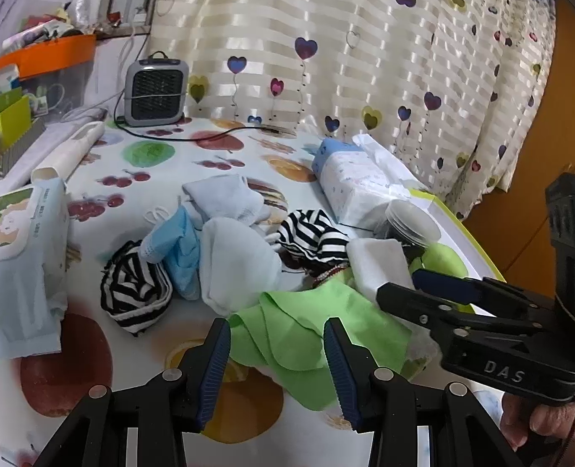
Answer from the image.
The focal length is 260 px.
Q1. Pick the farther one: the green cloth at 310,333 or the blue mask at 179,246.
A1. The blue mask.

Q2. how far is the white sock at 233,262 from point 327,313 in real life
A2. 0.068 metres.

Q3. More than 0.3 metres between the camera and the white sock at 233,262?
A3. No.

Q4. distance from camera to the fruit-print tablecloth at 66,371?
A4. 0.105 metres.

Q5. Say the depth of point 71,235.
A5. 0.187 metres.

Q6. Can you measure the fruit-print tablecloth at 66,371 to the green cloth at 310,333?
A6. 0.166 metres.

